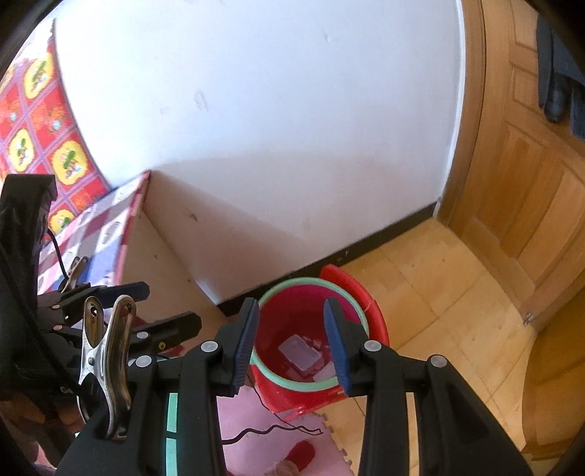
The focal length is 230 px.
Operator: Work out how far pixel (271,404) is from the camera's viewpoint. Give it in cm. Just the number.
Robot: 51.0
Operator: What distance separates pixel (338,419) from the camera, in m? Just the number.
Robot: 0.664
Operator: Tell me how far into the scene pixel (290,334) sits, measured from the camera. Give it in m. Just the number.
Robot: 0.624
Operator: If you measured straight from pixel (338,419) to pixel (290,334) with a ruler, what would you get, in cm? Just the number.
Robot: 44.1
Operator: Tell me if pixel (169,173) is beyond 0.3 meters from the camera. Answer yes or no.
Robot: yes
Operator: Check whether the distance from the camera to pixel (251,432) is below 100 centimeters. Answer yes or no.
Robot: yes
